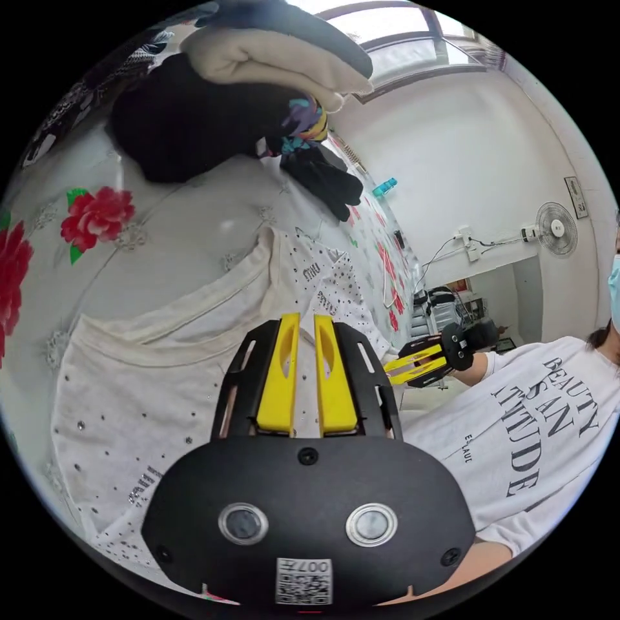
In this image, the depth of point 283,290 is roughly 22.2 cm.
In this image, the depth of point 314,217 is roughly 34.2 cm.
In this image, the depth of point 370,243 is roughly 62.2 cm.
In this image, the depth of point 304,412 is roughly 19.1 cm.
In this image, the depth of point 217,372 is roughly 13.6 cm.
